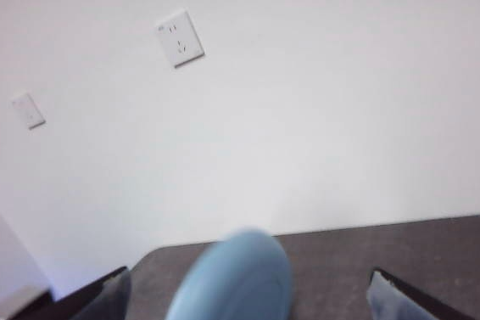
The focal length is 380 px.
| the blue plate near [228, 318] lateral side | Left. |
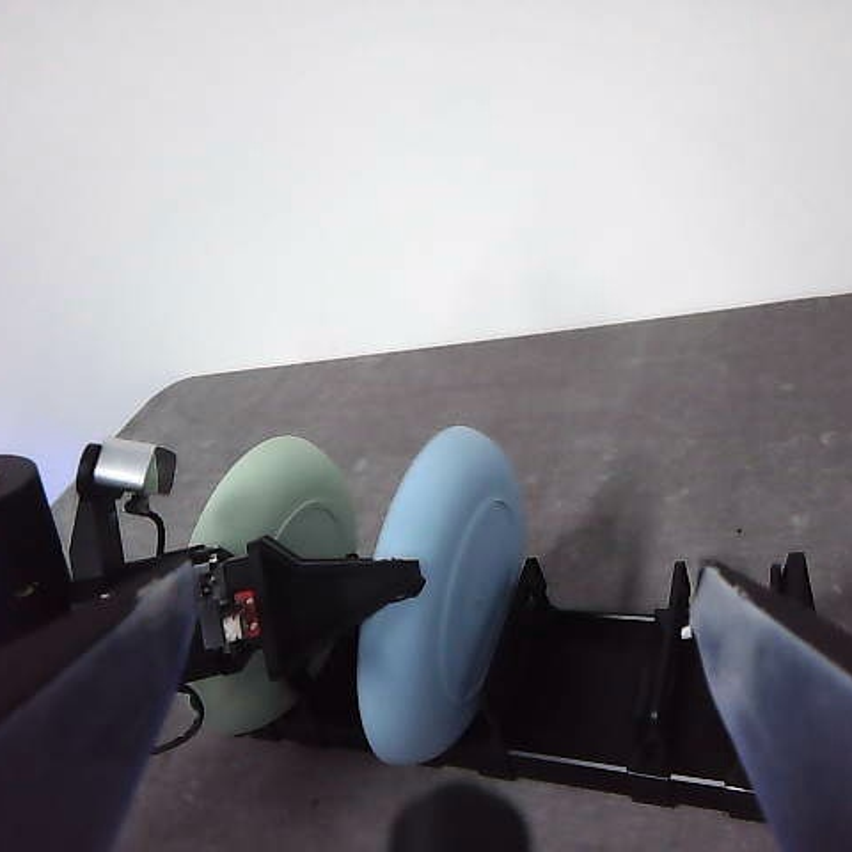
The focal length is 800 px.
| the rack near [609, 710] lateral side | Right. |
